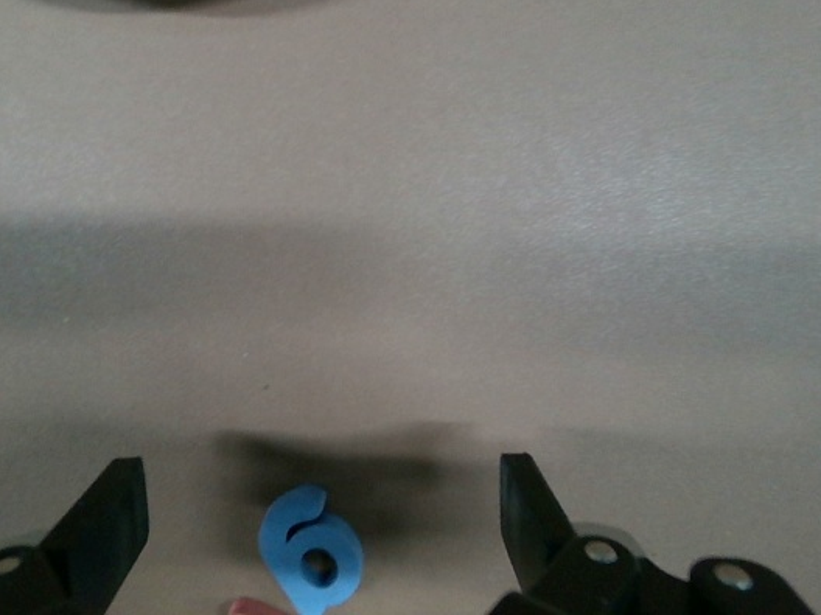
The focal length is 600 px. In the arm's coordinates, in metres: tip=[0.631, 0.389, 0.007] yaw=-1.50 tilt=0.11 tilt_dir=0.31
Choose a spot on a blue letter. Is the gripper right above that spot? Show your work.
Blue letter: pixel (310, 548)
Spot straight below the gripper: (327, 451)
Error right in the picture ≈ -0.005 m
Error up in the picture ≈ -0.026 m
Picture right, in the arm's axes = (cos(yaw), sin(yaw)) = (cos(-1.50), sin(-1.50)) = (0.071, -0.997)
Picture up, in the arm's axes = (-sin(yaw), cos(yaw)) = (0.997, 0.071)
Move = error right × picture right + error up × picture up = -0.005 × (0.071, -0.997) + (-0.026) × (0.997, 0.071) = (-0.026, 0.003) m
New position = tip + move = (0.631, 0.389) + (-0.026, 0.003) = (0.605, 0.392) m
Distance to move = √((-0.026)² + 0.003²) = 0.026 m
Lined up (within 0.02 m)? 0.026 ≥ 0.02, so no
